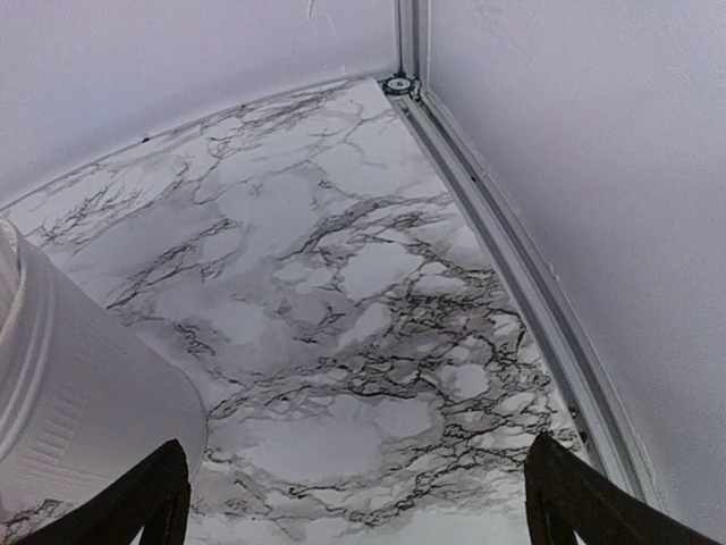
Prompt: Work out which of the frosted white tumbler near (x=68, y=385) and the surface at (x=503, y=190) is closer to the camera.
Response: The frosted white tumbler near (x=68, y=385)

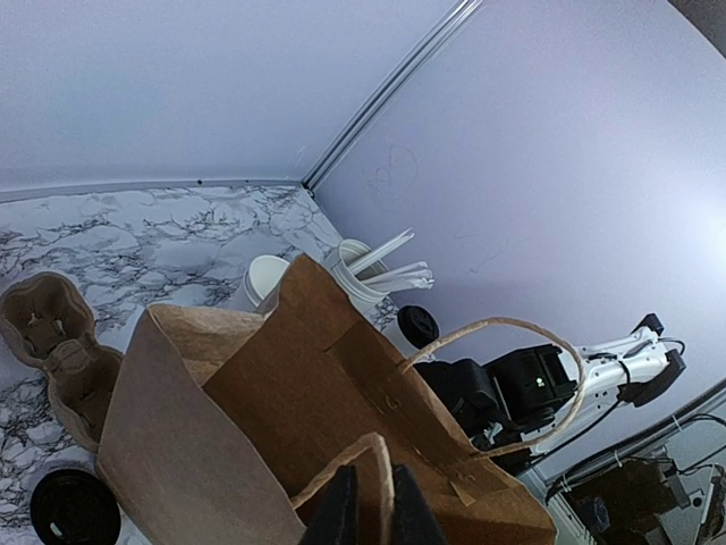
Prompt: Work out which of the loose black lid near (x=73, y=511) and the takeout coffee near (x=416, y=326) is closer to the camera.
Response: The loose black lid

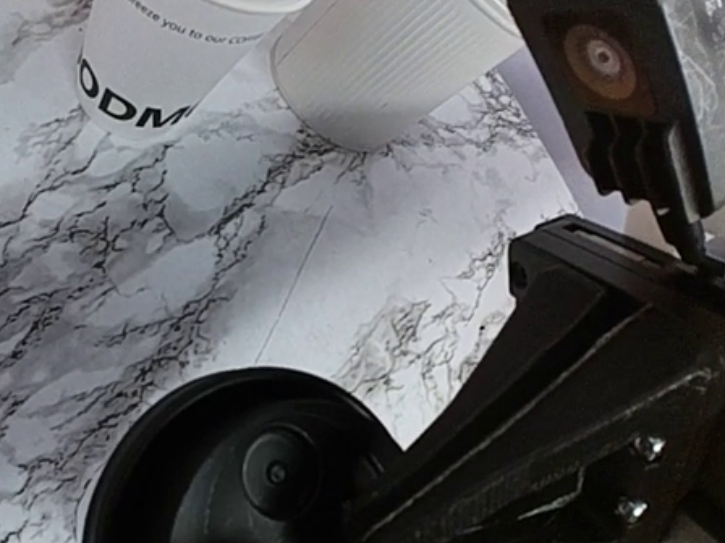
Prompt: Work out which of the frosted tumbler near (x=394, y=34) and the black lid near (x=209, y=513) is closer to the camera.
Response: The black lid

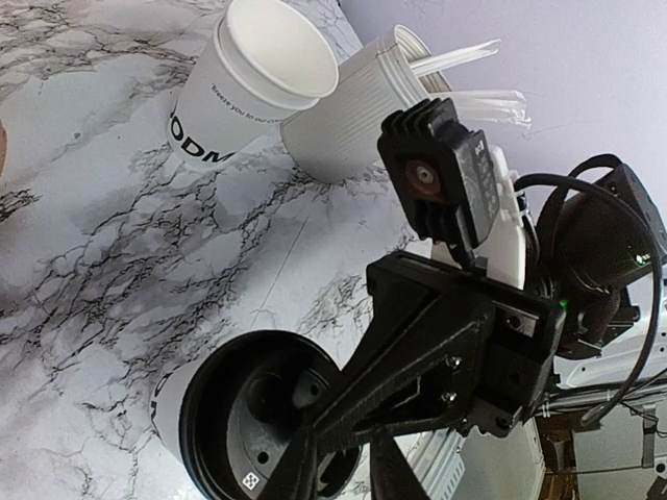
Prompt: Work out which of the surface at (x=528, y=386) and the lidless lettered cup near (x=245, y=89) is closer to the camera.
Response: The surface at (x=528, y=386)

